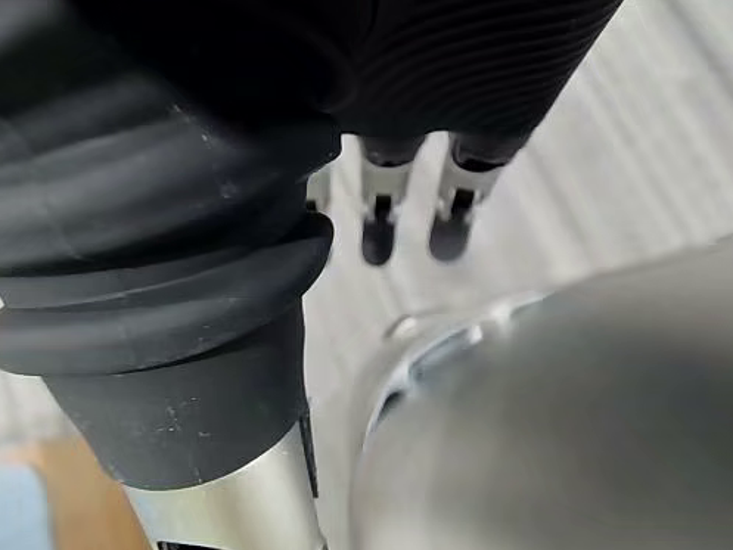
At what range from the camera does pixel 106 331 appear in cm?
6.1

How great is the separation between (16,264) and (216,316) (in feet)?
0.09

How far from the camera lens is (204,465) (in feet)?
0.26

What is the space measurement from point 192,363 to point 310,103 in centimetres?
4.5

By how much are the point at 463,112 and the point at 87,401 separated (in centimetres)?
8.6

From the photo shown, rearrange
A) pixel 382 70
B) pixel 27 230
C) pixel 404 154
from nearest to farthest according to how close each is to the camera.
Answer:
pixel 27 230 → pixel 382 70 → pixel 404 154

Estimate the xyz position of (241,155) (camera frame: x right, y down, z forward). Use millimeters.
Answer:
(-17, -16, 61)

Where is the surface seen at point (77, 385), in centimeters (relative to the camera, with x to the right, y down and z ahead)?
(-4.6, 1.8, 6.6)

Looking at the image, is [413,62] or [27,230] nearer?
[27,230]

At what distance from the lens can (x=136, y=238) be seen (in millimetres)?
58

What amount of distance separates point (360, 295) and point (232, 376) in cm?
52.1

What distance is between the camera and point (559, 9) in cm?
7.1

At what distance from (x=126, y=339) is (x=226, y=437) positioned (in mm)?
28

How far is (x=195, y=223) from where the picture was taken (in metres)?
0.06

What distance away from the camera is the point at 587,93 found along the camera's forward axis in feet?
1.98

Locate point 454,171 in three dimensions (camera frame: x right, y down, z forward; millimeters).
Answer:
(26, -30, 138)

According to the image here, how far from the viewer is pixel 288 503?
9.3 centimetres

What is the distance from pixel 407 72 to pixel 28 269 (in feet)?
0.21

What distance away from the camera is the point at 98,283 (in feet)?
0.20

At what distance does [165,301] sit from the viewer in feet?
0.21

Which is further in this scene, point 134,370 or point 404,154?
point 404,154

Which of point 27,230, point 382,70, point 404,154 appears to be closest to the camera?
point 27,230

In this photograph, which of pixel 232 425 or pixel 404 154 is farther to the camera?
pixel 404 154
